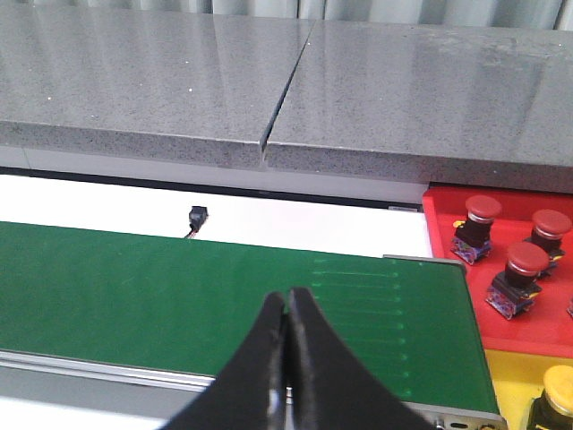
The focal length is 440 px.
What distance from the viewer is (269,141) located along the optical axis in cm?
56.6

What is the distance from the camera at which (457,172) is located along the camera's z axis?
21.60 inches

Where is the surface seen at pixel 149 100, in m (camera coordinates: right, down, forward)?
(-0.201, -0.156, 0.666)

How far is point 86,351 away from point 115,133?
12.93 inches

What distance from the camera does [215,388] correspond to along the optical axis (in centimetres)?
7.1

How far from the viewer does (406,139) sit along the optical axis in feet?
1.876

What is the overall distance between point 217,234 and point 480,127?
0.380 meters

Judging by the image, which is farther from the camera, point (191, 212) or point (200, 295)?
point (191, 212)

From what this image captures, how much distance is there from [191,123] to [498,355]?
45.3 cm

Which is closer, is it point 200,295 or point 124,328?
point 124,328

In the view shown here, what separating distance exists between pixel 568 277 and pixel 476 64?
17.78 inches

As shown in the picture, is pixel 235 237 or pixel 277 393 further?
pixel 235 237

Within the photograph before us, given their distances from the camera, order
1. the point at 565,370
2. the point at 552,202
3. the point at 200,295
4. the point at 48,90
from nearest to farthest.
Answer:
1. the point at 565,370
2. the point at 200,295
3. the point at 552,202
4. the point at 48,90

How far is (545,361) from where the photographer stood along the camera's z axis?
15.37 inches

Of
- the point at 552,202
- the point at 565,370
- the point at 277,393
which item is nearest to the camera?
the point at 277,393

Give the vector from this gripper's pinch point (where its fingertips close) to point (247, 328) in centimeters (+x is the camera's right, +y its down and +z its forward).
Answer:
(-3.3, 7.1, 25.1)

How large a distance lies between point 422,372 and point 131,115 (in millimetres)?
500

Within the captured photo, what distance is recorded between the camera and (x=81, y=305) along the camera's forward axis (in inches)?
15.21

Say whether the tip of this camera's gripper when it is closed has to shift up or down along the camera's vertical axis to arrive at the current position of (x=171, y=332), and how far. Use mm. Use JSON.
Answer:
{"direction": "down", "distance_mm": 73}

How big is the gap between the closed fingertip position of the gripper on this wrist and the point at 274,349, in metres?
0.034

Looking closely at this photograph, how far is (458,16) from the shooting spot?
1.046 m

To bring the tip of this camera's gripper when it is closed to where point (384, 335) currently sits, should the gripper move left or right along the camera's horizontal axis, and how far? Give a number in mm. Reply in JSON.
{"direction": "right", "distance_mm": 80}

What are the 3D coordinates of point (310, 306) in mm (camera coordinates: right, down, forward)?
(6, 23, 101)

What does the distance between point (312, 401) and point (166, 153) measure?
563 mm

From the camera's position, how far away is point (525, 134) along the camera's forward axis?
583 mm

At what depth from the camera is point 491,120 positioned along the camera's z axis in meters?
0.617

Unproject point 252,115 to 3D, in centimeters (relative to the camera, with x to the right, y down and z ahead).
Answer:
(-4.5, -12.8, 62.7)
